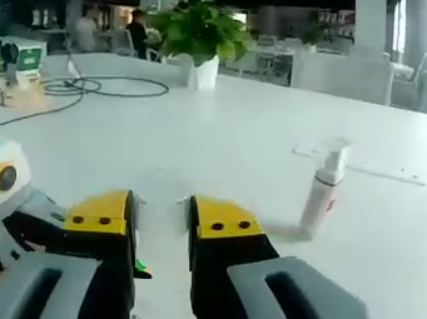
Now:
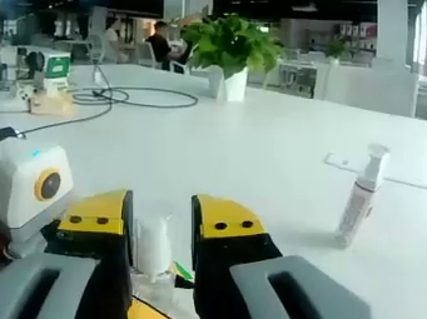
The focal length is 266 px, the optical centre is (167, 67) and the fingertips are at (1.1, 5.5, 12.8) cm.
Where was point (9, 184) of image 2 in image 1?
out of view
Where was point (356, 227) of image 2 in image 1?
[317, 220]
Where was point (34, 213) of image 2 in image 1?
out of view
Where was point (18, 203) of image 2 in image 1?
out of view
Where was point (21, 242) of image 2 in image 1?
out of view
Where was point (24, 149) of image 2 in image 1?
out of view
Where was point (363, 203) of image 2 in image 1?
[324, 196]
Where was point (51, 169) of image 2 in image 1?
[6, 162]
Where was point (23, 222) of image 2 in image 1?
out of view
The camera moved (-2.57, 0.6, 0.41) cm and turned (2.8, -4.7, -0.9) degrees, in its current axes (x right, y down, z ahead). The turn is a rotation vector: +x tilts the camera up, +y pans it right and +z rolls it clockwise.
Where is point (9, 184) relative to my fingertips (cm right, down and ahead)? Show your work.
Match in image 1: out of view, so can't triangulate
Estimated depth ≈ 13.8 cm
Right of the camera ≈ -10.3 cm
Down from the camera ≈ 7.6 cm
From the fingertips = (right, down, depth) − fingertips = (-10.3, 7.6, 13.8) − (1.1, 5.5, 12.8) = (-11.4, 2.1, 1.0) cm
Would closing now pinch that exact spot? no
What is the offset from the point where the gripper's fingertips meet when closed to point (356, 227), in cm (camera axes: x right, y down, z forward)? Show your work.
Match in image 1: (317, 220)
Lens distortion: too large to triangulate
Estimated depth ≈ 19.4 cm
Right of the camera ≈ 20.4 cm
Down from the camera ≈ 17.4 cm
From the fingertips = (right, down, depth) − fingertips = (20.4, 17.4, 19.4) − (1.1, 5.5, 12.8) = (19.3, 11.9, 6.6) cm
Would closing now pinch that exact spot? no
